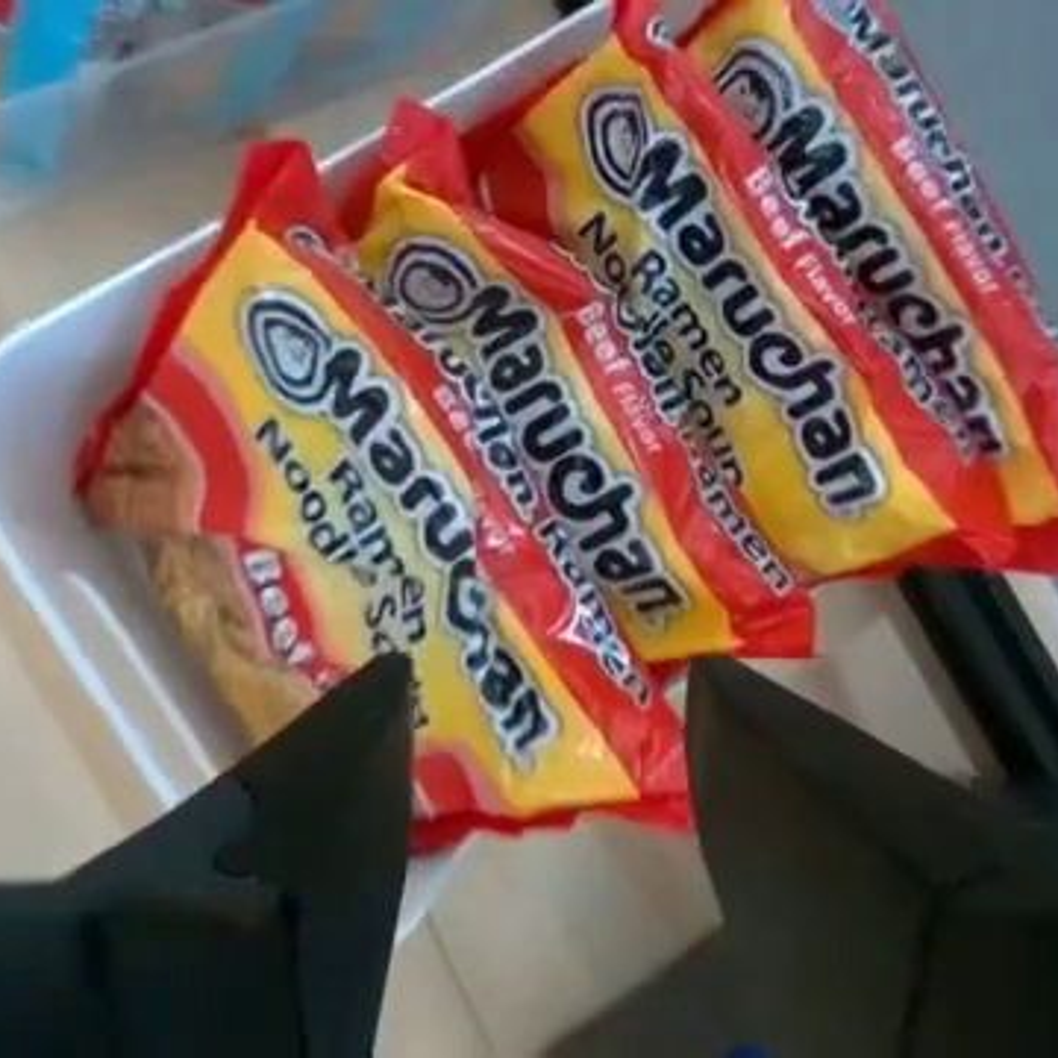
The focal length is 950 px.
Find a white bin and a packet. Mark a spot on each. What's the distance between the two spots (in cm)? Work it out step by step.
White bin: at (51, 371), depth ≈ 18.8 cm
Packet: at (265, 445), depth ≈ 17.9 cm
Difference in the image plane ≈ 4.7 cm
Depth difference = 18.8 − 17.9 = 0.9 cm
Straight-line distance = √(difference in the image plane² + depth difference²) = √(4.7² + 0.9²) = 4.8 cm
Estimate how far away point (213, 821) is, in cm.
6.7
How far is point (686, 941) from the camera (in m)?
0.271
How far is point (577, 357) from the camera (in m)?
0.183
